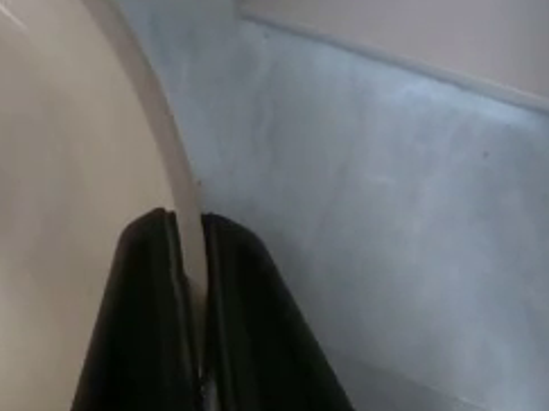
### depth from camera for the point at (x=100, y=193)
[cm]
14.6

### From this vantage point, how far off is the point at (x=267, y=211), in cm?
71.6

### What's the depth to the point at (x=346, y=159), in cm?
72.1

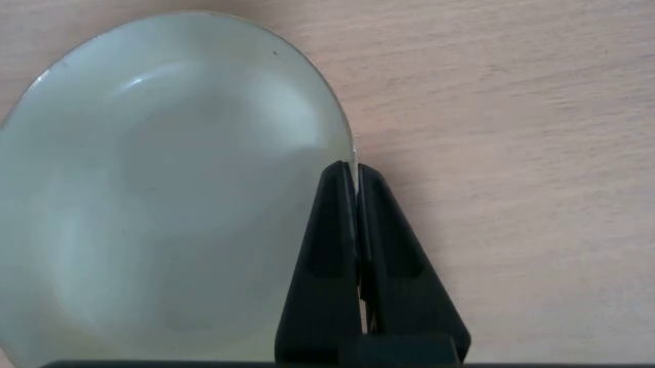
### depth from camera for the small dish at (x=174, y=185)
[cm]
15.1

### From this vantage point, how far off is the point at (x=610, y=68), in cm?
14.0

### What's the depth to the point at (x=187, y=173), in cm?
15.1

